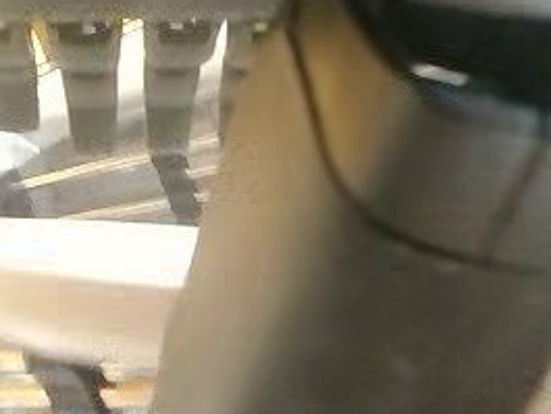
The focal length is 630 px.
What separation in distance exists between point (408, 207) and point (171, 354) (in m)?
0.04

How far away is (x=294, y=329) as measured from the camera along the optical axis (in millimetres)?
65

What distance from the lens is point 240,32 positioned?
0.11 m

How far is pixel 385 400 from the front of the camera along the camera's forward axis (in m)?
0.07

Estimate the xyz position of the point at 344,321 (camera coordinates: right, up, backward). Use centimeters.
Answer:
(0.6, -1.1, -6.3)

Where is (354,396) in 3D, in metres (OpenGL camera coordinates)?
(0.007, -0.019, -0.067)

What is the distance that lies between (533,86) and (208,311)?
0.04 m

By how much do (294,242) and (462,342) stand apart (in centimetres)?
1.8

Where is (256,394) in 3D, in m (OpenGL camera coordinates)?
(-0.002, -0.020, -0.070)

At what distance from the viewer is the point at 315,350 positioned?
6.5 centimetres

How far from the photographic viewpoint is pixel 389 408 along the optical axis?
68 millimetres

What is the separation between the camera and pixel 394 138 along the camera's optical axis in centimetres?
5.4

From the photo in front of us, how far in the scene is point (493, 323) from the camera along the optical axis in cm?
6.3

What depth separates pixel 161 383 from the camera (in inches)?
3.34

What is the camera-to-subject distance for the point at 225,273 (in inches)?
2.78
